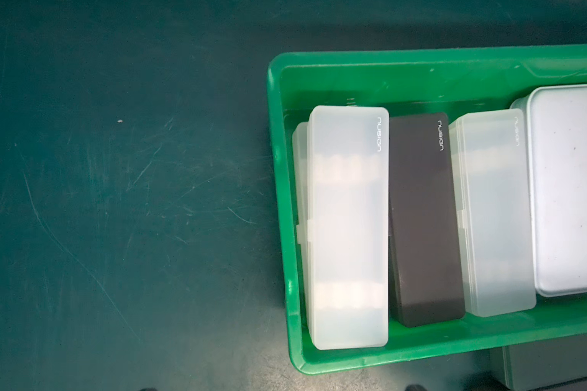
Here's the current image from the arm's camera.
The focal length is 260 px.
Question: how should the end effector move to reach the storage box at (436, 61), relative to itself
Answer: Relative to the gripper's fingertips, the storage box at (436, 61) is positioned 130 mm to the right, 112 mm up and 194 mm forward.

